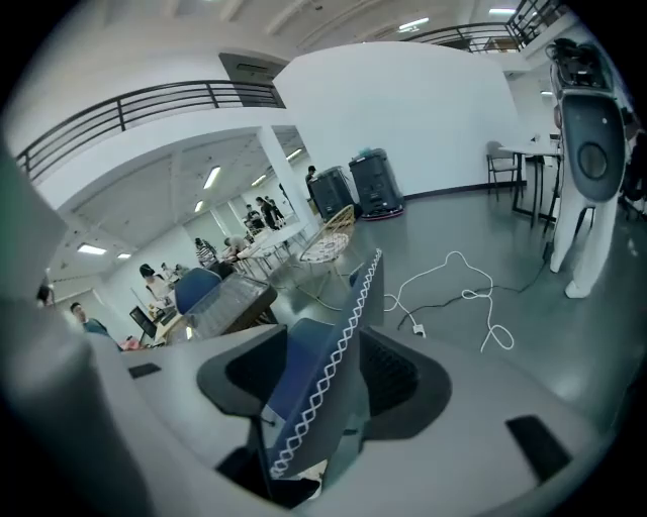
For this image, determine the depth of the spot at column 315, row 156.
3.10 m

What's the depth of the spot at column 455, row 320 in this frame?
0.71 m

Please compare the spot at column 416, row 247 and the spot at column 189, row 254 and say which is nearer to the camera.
the spot at column 416, row 247

